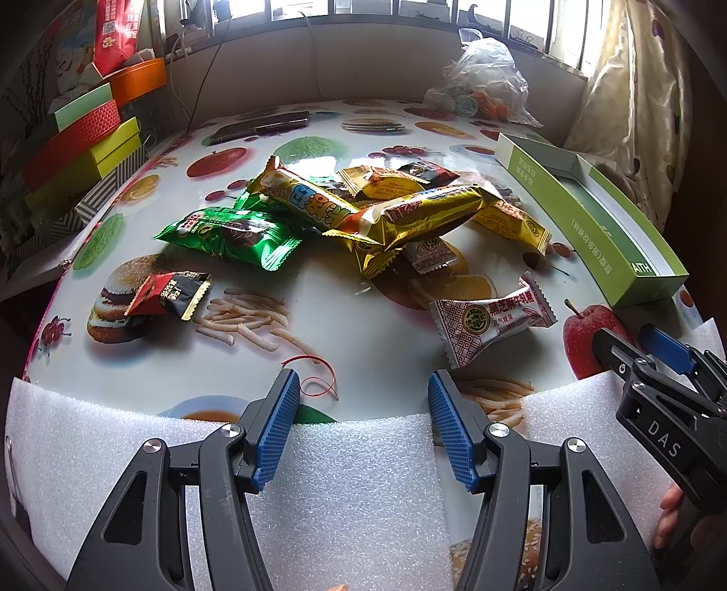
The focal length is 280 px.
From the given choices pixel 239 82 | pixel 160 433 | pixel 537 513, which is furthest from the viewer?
pixel 239 82

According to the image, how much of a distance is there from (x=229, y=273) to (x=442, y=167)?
0.216 m

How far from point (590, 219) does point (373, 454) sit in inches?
9.00

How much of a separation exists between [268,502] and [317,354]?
0.075 metres

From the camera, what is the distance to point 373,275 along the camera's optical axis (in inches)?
6.35

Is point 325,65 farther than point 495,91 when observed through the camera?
Yes

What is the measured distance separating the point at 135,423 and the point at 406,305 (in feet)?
0.551

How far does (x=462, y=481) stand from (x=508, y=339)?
93 mm

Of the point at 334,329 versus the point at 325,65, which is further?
the point at 325,65

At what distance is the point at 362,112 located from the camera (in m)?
0.412

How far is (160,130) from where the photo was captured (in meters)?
0.433

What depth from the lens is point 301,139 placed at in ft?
1.040

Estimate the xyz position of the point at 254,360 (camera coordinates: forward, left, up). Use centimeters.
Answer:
(13.3, 5.4, -2.8)

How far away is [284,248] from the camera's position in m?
0.165

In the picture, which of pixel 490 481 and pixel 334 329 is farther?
pixel 334 329

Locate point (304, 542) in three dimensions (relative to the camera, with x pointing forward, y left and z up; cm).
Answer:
(7.9, 2.2, -9.3)

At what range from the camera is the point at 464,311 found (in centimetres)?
13.0

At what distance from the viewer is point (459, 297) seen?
0.158m

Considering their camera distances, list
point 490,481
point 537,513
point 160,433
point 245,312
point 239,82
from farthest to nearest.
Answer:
point 239,82 > point 245,312 > point 160,433 > point 537,513 > point 490,481

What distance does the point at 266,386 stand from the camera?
0.125 meters

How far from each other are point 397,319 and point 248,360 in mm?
81

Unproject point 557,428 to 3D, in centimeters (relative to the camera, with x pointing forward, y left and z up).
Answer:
(10.1, -9.4, -5.9)

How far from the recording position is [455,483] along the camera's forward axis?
0.317 feet
